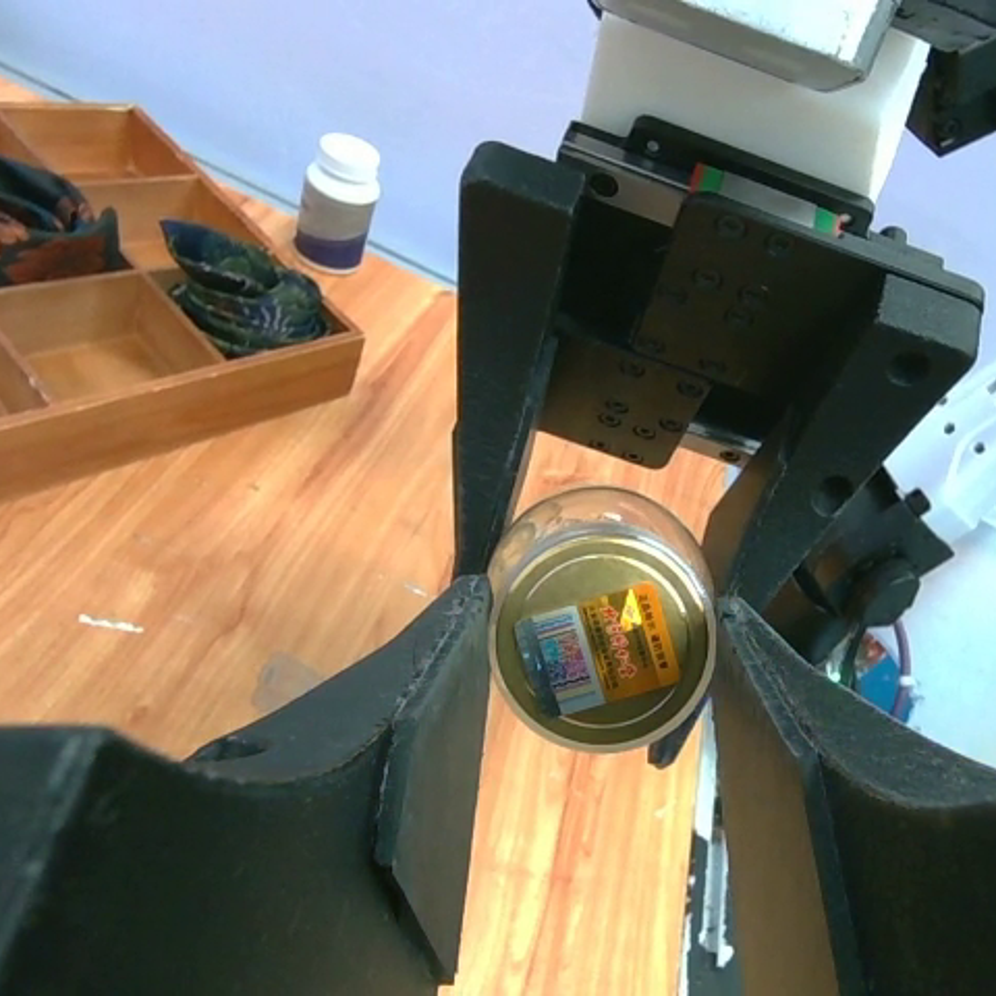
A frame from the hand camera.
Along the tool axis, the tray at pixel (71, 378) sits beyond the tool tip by 245 mm.
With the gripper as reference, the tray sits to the left.
